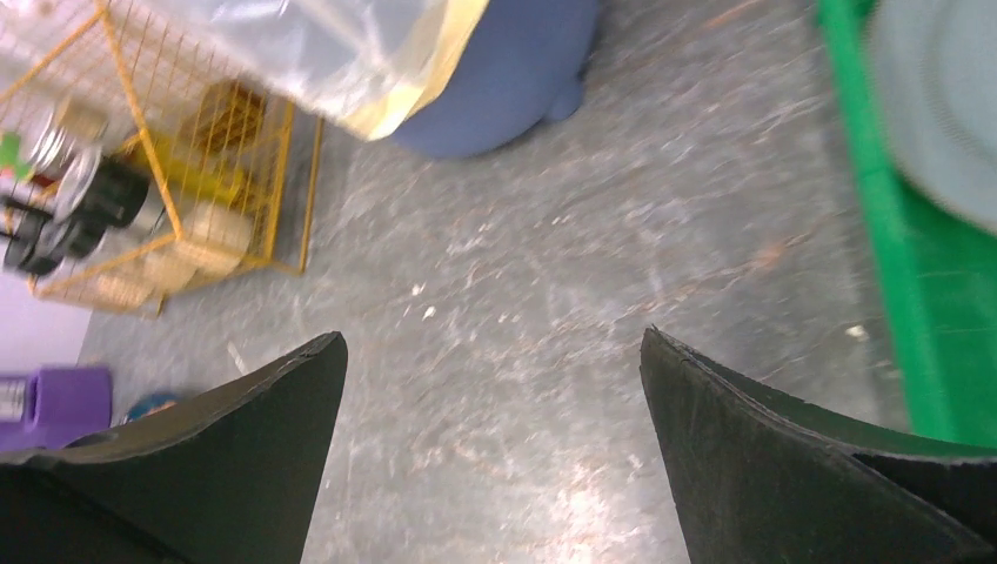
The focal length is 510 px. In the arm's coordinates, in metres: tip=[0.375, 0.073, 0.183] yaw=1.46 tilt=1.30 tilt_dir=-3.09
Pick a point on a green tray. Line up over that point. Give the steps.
Green tray: at (936, 253)
Going straight down, the gripper lands at: (645, 408)
Offset right in the picture ≈ 0.144 m
Offset up in the picture ≈ 0.060 m
Picture right, in the arm's axes = (cos(yaw), sin(yaw)) = (cos(1.46), sin(1.46)) = (0.111, 0.994)
Picture up, in the arm's axes = (-sin(yaw), cos(yaw)) = (-0.994, 0.111)
Move = offset right × picture right + offset up × picture up = 0.144 × (0.111, 0.994) + 0.060 × (-0.994, 0.111) = (-0.044, 0.150) m
Goal = tip + move = (0.375, 0.073) + (-0.044, 0.150) = (0.331, 0.223) m
Distance to move = √((-0.044)² + 0.150²) = 0.156 m
Lined up before moving (within 0.02 m)? 0.156 ≥ 0.02, so no
